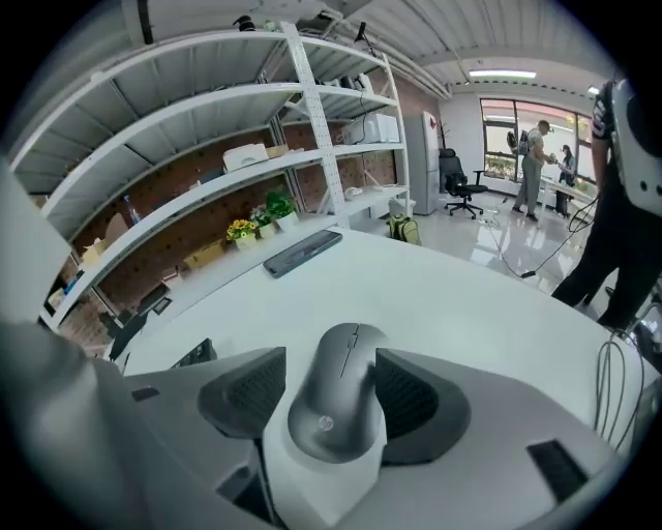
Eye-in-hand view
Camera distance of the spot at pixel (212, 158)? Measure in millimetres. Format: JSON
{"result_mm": 924}
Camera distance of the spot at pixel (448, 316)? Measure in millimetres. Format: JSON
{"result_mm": 139}
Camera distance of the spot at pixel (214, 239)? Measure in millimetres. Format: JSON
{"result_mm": 1175}
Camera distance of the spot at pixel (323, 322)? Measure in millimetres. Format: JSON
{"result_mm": 176}
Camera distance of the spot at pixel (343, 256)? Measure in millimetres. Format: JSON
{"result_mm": 279}
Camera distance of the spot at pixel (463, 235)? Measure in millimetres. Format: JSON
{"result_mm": 1624}
